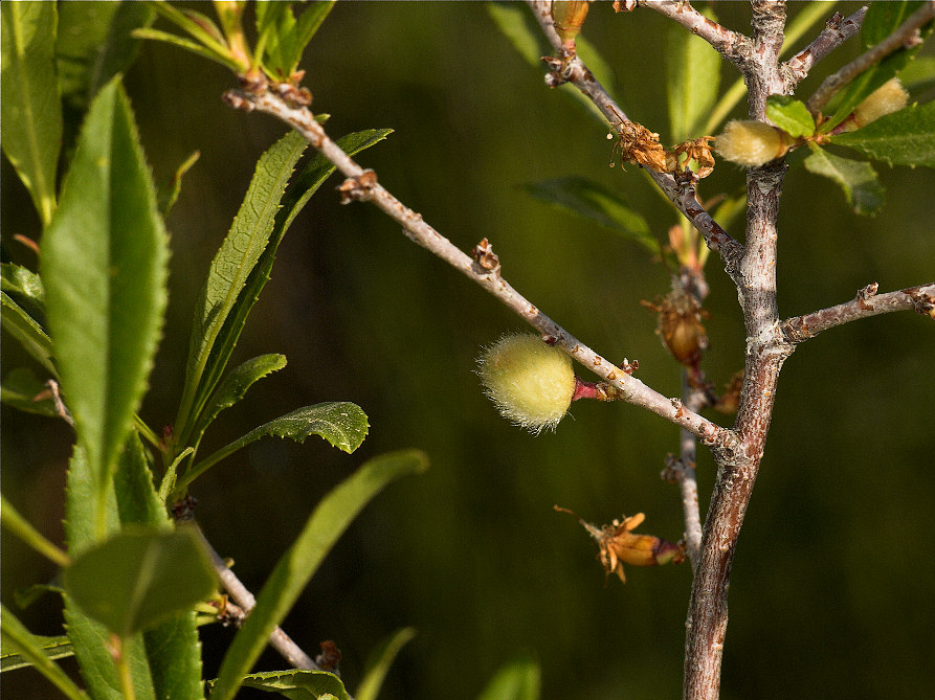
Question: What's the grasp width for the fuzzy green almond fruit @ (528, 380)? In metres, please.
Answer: About 0.010 m.

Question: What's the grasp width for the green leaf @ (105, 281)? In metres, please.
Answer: About 0.010 m.

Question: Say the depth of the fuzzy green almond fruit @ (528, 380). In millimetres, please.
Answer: That's 121 mm.

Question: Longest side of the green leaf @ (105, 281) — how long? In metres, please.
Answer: 0.037 m.

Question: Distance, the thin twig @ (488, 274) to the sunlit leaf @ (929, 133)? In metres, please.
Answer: Looks like 0.046 m.

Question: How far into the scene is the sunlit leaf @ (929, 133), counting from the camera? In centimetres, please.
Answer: Close to 10.7 cm.

